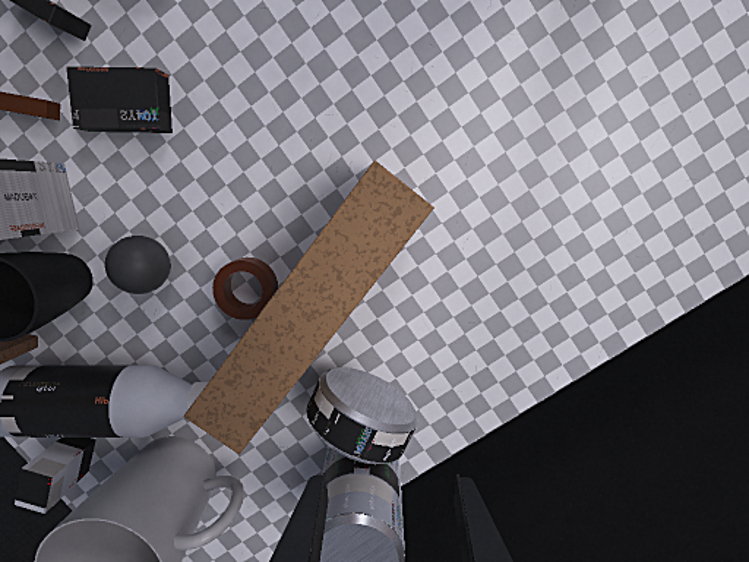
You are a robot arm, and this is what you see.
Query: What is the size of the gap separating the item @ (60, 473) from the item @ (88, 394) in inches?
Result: 0.6
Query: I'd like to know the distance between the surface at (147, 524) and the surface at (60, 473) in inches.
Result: 4.7
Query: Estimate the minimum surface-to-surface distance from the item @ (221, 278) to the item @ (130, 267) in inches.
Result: 1.4
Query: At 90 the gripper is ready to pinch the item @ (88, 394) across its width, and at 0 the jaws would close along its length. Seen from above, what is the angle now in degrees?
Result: 0
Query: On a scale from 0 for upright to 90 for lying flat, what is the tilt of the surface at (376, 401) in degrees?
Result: 0
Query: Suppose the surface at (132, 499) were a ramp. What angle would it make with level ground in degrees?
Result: 87
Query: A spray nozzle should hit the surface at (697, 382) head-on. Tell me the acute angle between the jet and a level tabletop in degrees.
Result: 0
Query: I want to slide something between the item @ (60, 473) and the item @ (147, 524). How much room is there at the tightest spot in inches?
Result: 1.4
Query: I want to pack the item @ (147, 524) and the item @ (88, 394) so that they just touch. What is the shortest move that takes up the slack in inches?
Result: 0.7
